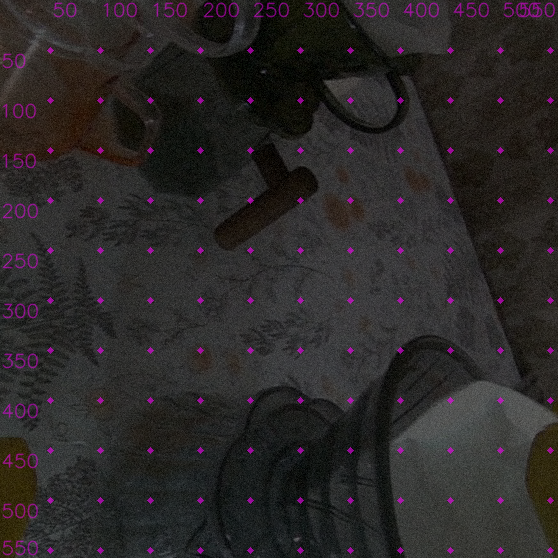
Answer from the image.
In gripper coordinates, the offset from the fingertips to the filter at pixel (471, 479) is 5.4 centimeters right, 4.0 centimeters down and 3.1 centimeters forward.
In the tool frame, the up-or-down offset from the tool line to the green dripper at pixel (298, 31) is 7.3 centimeters up.
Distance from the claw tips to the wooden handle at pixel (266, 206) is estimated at 22.8 centimeters.
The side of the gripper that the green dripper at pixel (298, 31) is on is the right.
